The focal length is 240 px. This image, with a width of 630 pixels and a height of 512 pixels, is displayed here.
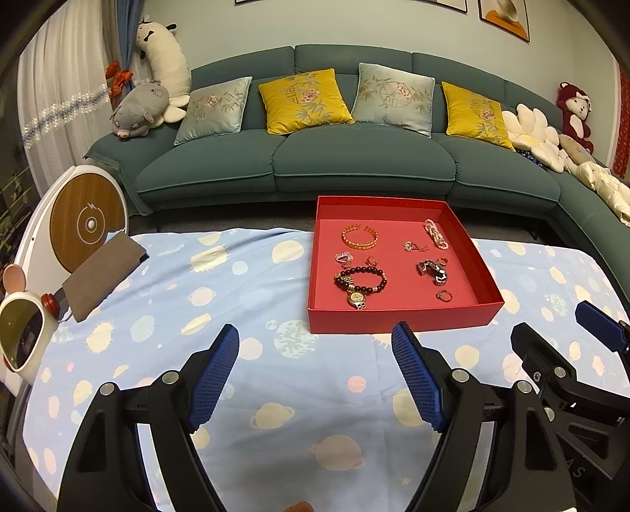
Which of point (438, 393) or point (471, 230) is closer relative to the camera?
point (438, 393)

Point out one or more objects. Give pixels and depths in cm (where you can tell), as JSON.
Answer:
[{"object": "ring", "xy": [443, 295]}, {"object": "gold bangle", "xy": [359, 237]}, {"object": "red tray", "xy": [406, 317]}, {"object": "planet-print cloth", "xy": [221, 315], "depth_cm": 29.1}, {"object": "small watch", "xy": [356, 298], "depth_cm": 29.8}]

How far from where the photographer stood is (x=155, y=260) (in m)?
0.371

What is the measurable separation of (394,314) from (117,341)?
1.230ft

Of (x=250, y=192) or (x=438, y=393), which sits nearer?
(x=438, y=393)

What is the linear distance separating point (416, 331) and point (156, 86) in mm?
1566

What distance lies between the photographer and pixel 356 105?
3.400 feet

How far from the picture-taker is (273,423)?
0.644 feet

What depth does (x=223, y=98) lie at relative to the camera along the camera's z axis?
3.238ft

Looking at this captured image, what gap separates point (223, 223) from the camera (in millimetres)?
1156

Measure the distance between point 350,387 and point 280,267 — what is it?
19.6 cm

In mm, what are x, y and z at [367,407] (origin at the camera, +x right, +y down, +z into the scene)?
(49, 139, 206)

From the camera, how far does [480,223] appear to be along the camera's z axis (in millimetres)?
1067

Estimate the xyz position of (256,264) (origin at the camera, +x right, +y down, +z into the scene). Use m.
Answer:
(-0.090, -0.001, 0.360)

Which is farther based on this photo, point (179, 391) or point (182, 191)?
point (182, 191)

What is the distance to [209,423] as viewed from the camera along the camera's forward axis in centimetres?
19.1

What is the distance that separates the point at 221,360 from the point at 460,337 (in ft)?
0.894

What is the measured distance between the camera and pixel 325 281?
329mm
